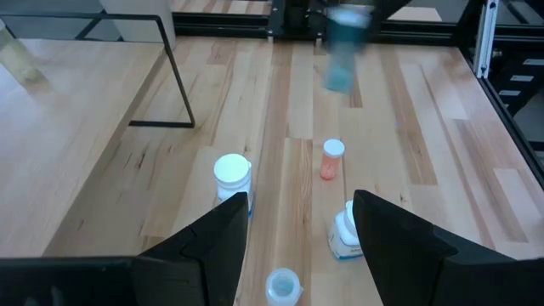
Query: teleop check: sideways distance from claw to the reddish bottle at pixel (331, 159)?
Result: Lining my fingers up with the reddish bottle at pixel (331, 159) takes a sideways move of 2.4 inches to the right.
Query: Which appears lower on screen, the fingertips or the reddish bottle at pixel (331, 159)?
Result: In the 2D image, the fingertips appear lower than the reddish bottle at pixel (331, 159).
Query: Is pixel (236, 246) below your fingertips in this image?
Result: Yes.
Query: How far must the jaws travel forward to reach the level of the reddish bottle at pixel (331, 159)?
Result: For the fingertips to be even with the reddish bottle at pixel (331, 159), the arm must advance 9.2 inches.
